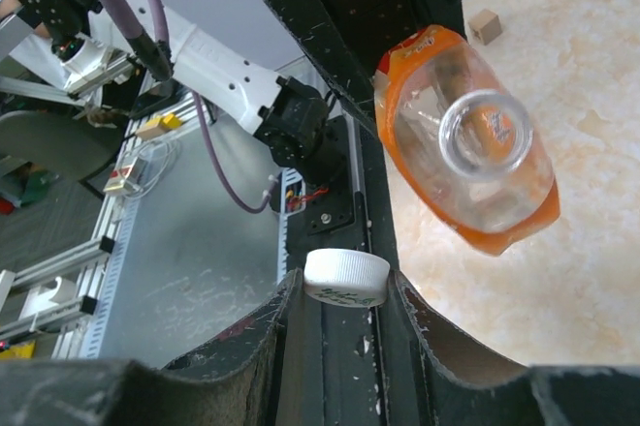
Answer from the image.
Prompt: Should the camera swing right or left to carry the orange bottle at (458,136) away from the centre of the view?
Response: Left

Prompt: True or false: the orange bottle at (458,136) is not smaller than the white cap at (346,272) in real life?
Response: True

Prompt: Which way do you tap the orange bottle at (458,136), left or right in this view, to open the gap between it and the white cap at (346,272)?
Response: Right

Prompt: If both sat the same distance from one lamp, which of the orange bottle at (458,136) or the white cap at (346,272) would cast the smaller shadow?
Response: The white cap

